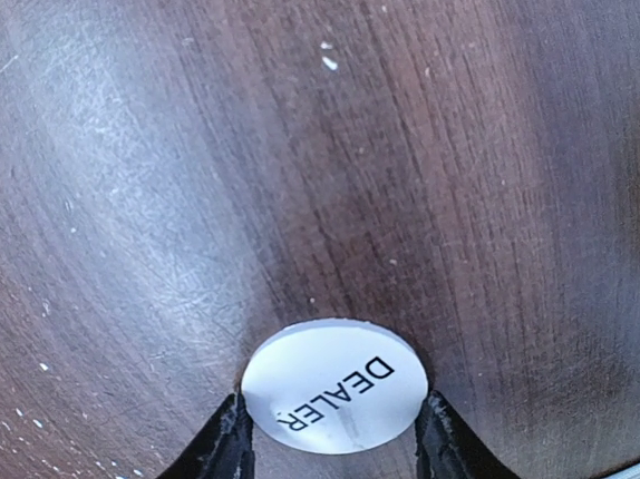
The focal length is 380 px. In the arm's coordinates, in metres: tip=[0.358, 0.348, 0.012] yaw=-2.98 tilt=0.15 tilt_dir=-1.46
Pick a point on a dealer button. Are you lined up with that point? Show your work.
Dealer button: pixel (335, 387)
Where the gripper would land: (335, 411)
Offset right in the image ≈ 0.000 m
Offset up in the image ≈ 0.013 m
Image right, in the arm's axes = (cos(yaw), sin(yaw)) = (cos(-2.98), sin(-2.98)) = (-0.987, -0.161)
Image up, in the arm's axes = (-sin(yaw), cos(yaw)) = (0.161, -0.987)
Move = offset right × image right + offset up × image up = 0.000 × (-0.987, -0.161) + 0.013 × (0.161, -0.987) = (0.002, -0.013) m
Target = tip + move = (0.358, 0.348) + (0.002, -0.013) = (0.360, 0.335) m
Distance to move = √(0.002² + (-0.013)²) = 0.013 m
Lined up (within 0.02 m)? 0.013 < 0.02, so yes
